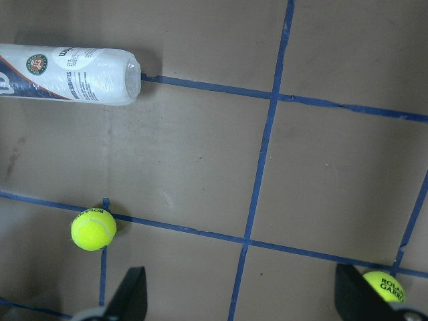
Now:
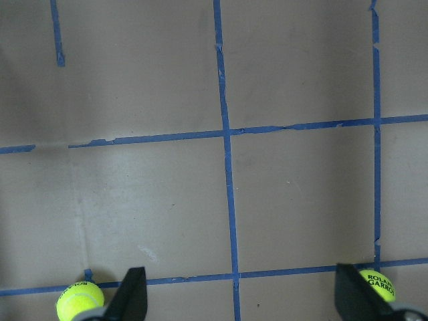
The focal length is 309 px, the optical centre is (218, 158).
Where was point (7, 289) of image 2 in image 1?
[30, 197]
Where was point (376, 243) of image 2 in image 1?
[401, 248]
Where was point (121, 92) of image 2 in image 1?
[172, 26]
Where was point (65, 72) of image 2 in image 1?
out of view
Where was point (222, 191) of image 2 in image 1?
[254, 157]
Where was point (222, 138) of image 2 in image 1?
[268, 101]
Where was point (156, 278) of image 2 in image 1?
[168, 223]
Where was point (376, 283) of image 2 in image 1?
[388, 288]
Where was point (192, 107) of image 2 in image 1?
[245, 59]
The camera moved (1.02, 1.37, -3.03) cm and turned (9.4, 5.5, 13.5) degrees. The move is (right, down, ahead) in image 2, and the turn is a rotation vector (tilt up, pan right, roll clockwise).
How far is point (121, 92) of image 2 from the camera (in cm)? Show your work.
Same point in image 1: (172, 26)
Lens distortion: small
With the camera's turn undone = (172, 26) rotated by (-9.4, -5.5, -13.5) degrees = (121, 97)
Shift in y = 97 − 92 = 5 px, too small to triangulate
Depth ≈ 47.5 cm
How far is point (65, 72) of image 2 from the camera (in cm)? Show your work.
Same point in image 1: out of view, so can't triangulate
Depth ≈ 47.0 cm
